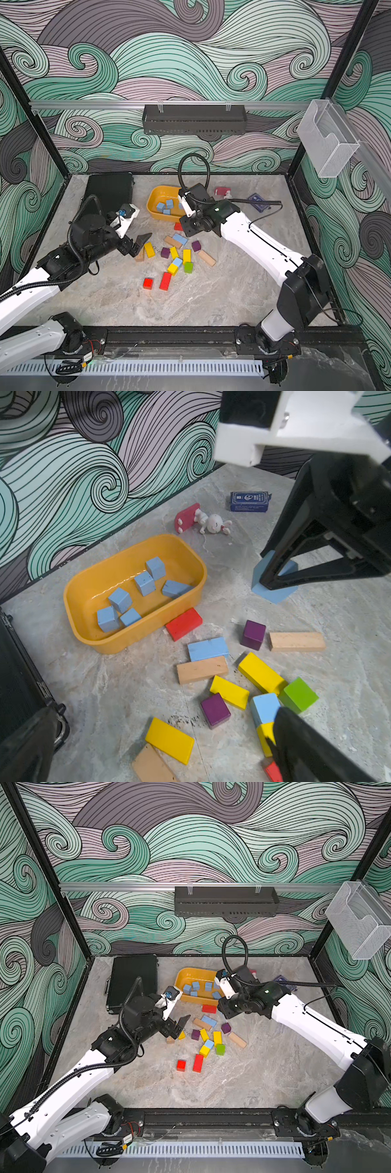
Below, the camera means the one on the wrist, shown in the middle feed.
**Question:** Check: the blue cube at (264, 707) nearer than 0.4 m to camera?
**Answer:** Yes.

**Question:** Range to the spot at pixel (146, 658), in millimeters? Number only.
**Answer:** 362

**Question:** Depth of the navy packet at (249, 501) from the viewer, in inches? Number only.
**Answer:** 23.2

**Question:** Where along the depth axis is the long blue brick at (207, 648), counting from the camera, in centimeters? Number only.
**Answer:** 35.6

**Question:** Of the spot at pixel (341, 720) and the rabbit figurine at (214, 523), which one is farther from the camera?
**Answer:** rabbit figurine at (214, 523)

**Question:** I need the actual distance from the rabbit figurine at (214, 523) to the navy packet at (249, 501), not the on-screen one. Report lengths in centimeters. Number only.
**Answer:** 13.2

